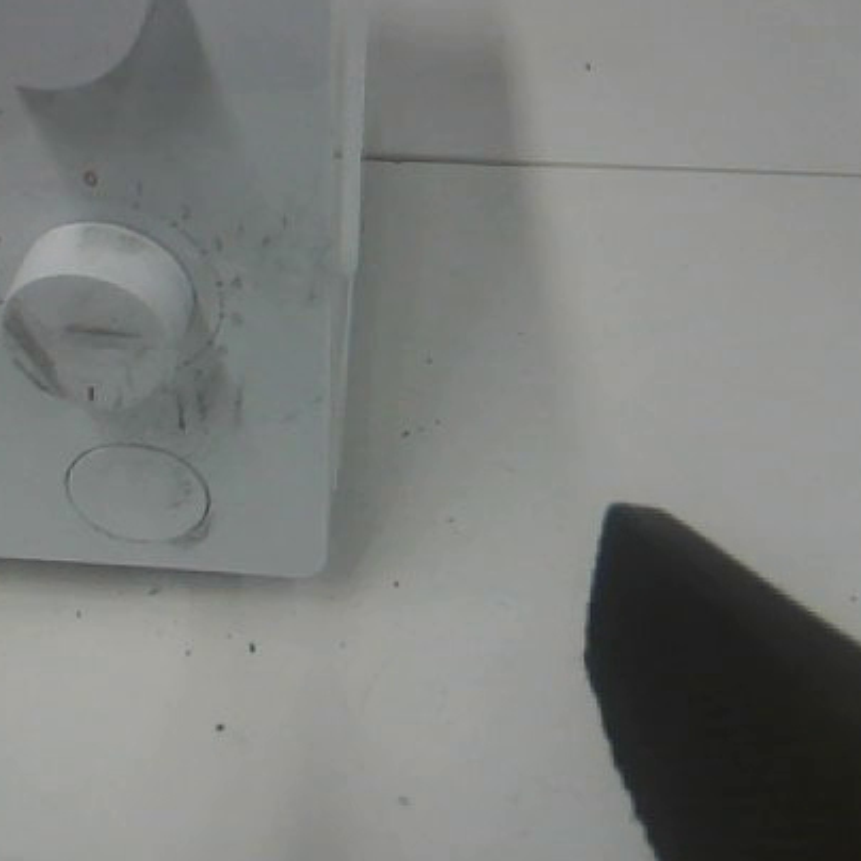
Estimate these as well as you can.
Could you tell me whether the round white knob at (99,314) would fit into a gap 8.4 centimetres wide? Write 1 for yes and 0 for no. 1
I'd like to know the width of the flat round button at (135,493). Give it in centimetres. 3.6
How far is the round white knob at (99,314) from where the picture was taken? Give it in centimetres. 20.8
